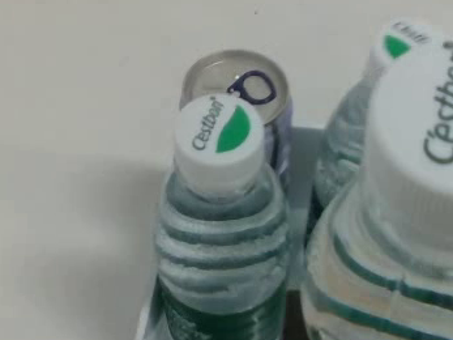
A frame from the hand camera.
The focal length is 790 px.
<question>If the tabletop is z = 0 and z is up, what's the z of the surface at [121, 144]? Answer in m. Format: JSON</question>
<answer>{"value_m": 0.000}</answer>
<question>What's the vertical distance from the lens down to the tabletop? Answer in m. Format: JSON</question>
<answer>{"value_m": 0.403}</answer>
